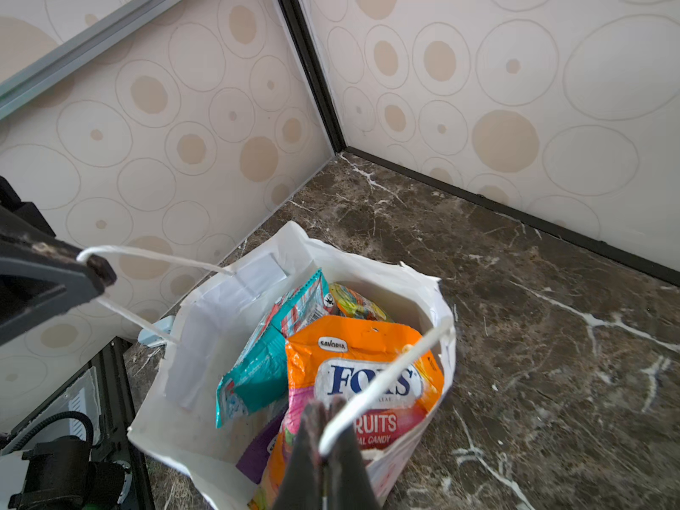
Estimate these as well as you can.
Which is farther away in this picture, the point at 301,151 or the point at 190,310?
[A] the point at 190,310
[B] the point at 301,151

[B] the point at 301,151

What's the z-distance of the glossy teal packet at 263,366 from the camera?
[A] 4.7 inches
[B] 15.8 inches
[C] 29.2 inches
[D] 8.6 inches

[D] 8.6 inches

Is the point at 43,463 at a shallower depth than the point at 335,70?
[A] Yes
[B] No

[A] Yes

